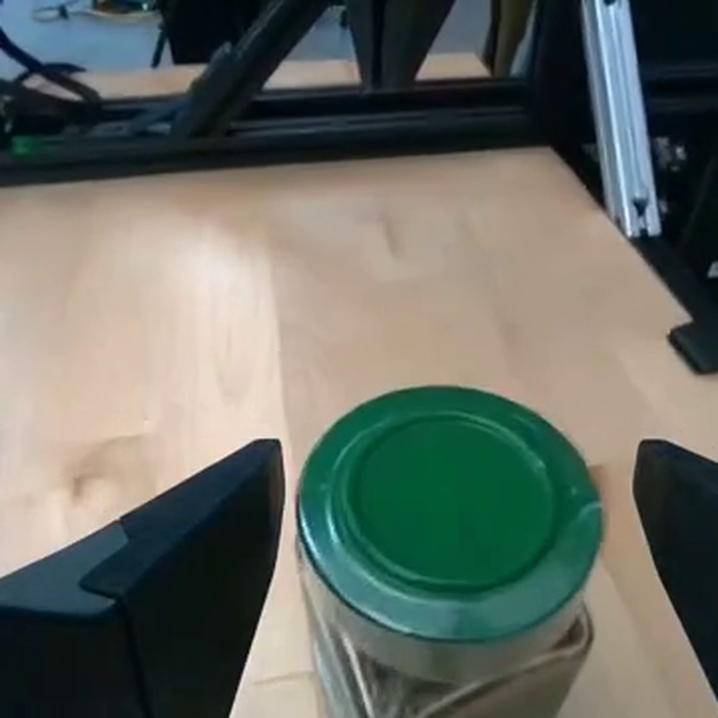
As far as I can tell, the lid seen at (449,517) is 91 mm from the camera.
